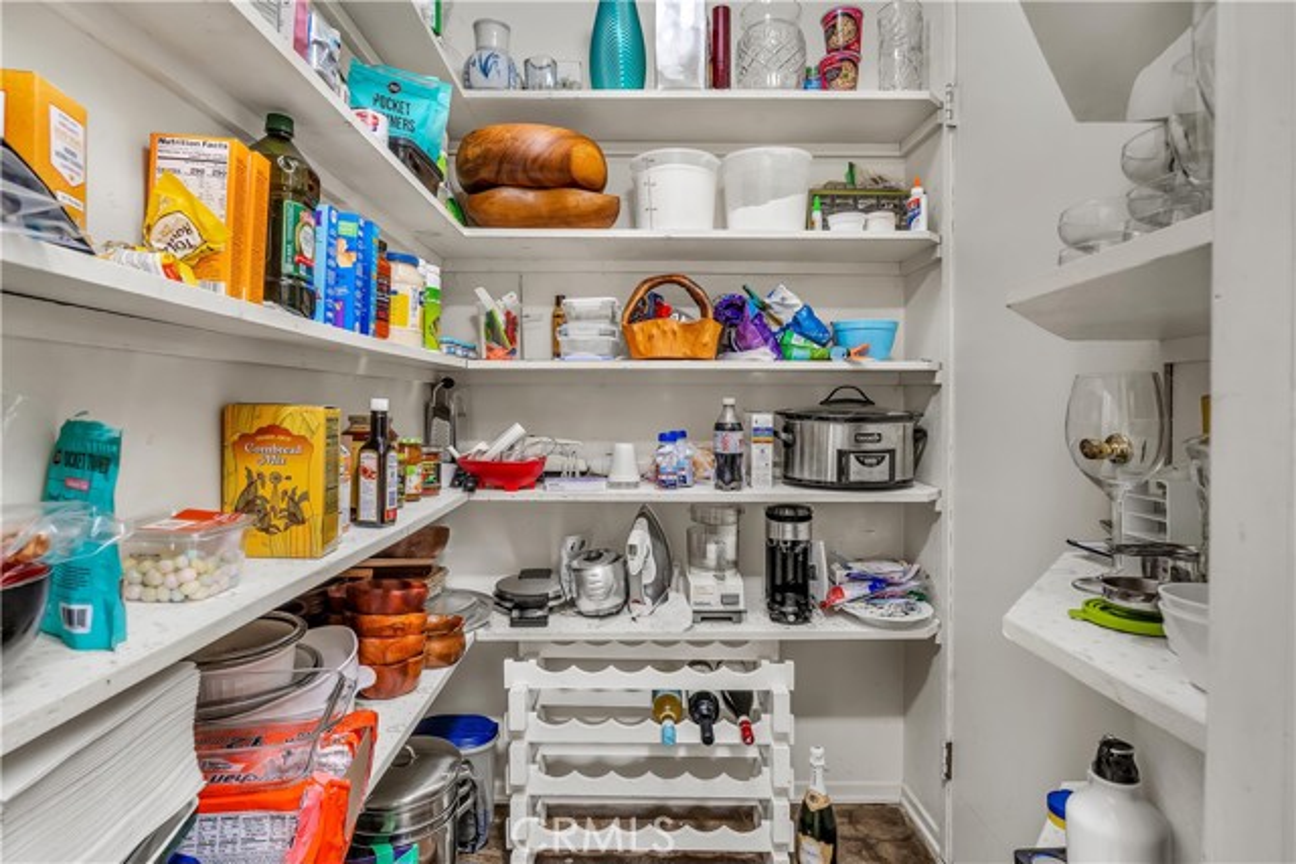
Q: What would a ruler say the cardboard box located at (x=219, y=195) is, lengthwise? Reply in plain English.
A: Around 8.6 inches, longest side.
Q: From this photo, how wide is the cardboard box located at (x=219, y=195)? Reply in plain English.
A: roughly 5.9 inches
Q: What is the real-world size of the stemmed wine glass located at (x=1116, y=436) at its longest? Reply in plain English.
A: 9.9 inches end to end.
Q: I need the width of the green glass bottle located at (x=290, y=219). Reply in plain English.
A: The green glass bottle located at (x=290, y=219): about 2.7 inches.
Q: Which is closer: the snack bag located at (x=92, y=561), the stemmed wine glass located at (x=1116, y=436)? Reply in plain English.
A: The snack bag is the nearer one.
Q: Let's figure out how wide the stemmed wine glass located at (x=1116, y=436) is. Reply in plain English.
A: 5.0 inches or so.
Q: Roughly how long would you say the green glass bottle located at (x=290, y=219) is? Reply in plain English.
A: Maybe 11.3 inches.
